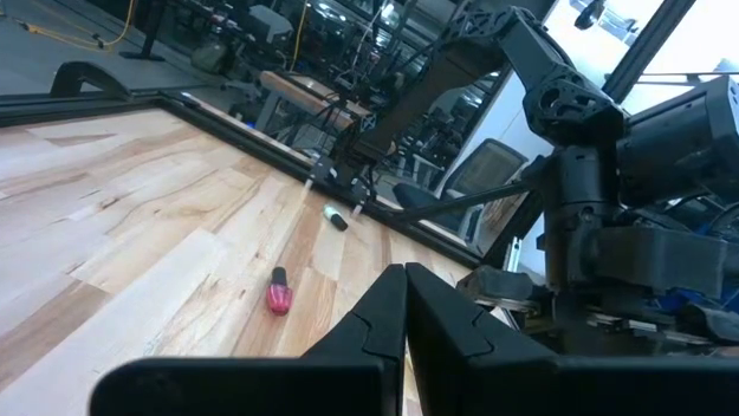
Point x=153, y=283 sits 32.6 centimeters from the camera.
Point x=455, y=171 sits 294.9 centimeters from the camera.
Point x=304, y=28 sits 369.9 centimeters from the camera.
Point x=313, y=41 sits 368.8 centimeters from the camera.
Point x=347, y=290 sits 47.8 centimeters from the camera.
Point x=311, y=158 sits 87.5 centimeters from the camera.
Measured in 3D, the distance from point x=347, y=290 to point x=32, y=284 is 30.0 centimeters.
